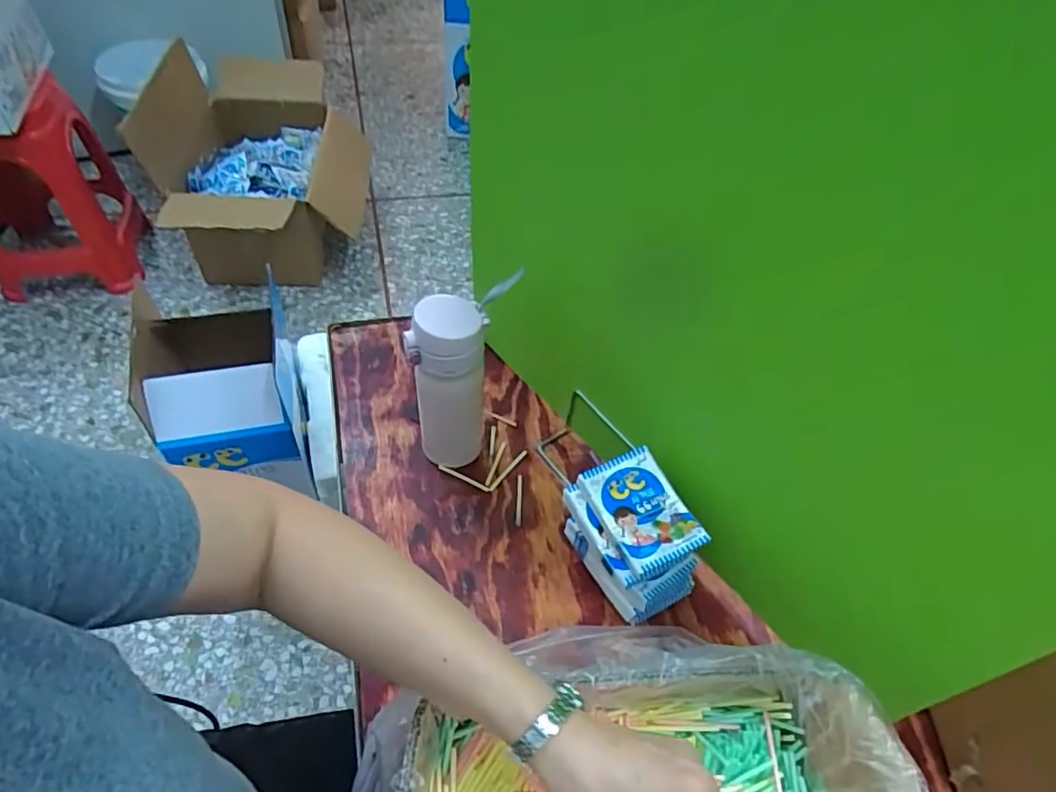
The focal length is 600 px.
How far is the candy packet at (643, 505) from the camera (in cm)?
52.9
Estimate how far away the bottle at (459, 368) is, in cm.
60.6
